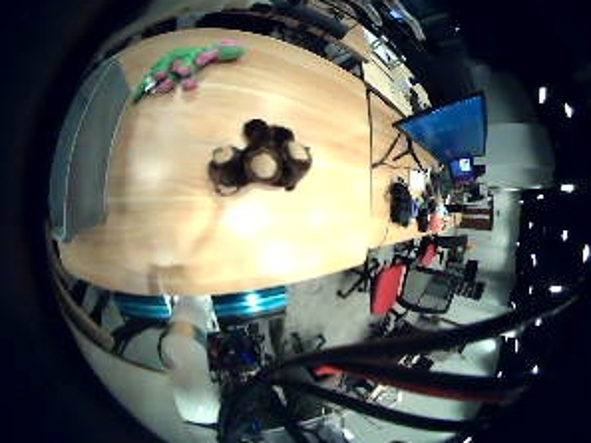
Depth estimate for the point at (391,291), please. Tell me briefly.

About 113.9 centimeters.

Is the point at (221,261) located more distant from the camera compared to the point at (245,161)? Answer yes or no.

yes

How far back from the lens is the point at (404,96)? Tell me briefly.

63.3 centimeters, roughly.

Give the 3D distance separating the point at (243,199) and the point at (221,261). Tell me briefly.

roughly 14.6 centimeters

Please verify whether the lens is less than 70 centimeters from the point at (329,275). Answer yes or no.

no

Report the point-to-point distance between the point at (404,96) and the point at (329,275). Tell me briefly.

About 165.6 centimeters, straight-line.

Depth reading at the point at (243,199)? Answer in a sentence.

The camera is 32.3 centimeters from the point at (243,199).

